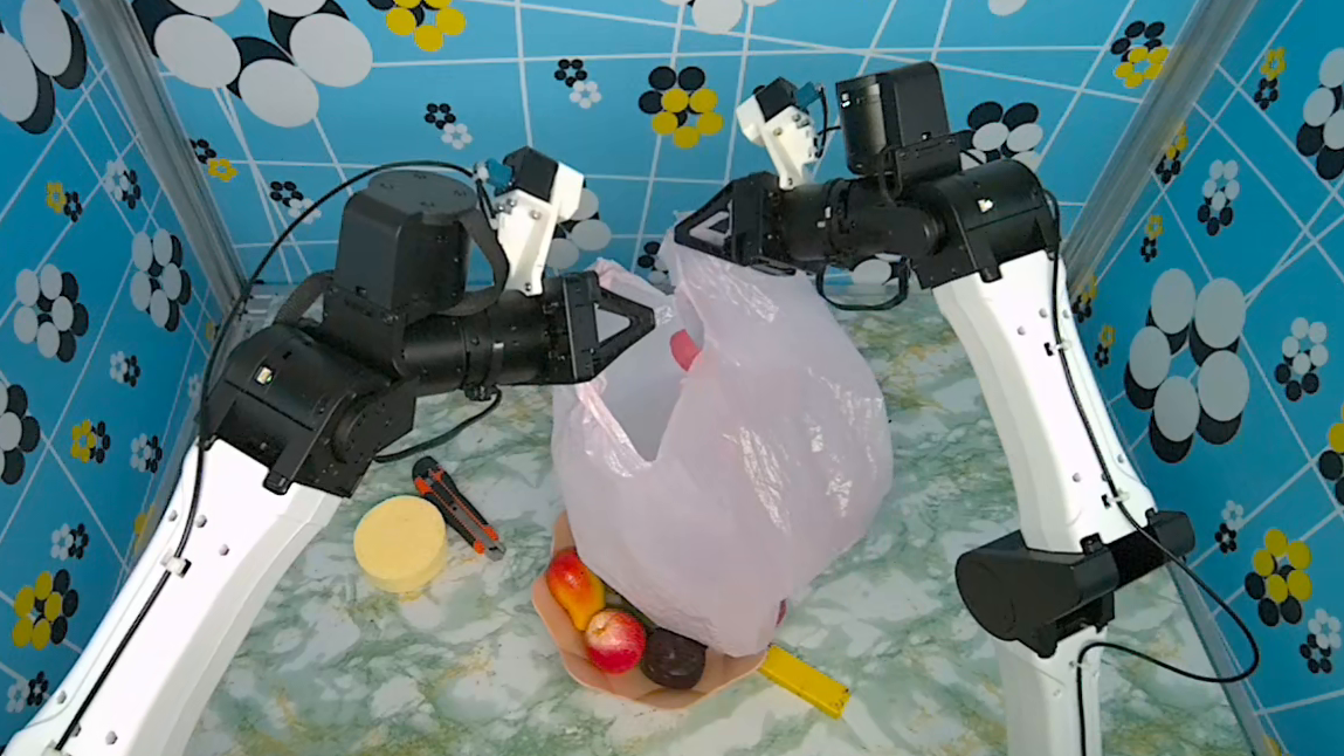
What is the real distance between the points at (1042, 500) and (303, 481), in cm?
43.1
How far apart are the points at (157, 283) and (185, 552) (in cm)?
78.6
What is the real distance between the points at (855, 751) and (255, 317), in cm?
93.8
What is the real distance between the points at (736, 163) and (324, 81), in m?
0.52
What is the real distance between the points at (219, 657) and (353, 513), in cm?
59.5
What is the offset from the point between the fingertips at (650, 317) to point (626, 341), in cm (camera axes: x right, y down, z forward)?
-1.8, 1.7, -2.1
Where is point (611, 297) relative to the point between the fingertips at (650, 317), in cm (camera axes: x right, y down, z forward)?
-2.8, -1.1, -3.2
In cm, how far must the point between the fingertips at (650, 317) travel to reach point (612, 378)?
5.5
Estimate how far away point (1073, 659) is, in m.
0.58
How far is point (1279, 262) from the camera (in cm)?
87.5
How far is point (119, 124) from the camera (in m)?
0.99
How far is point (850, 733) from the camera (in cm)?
85.0
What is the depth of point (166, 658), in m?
0.39
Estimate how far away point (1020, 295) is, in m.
0.52
